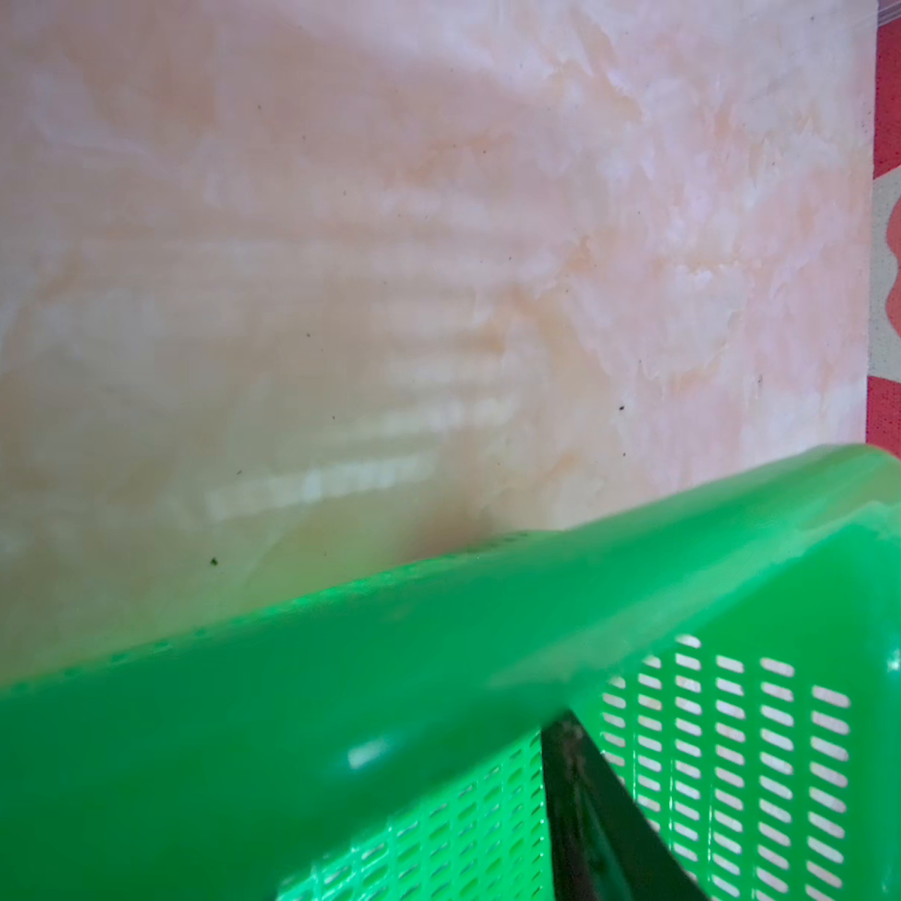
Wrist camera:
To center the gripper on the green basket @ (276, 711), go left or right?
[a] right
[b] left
b

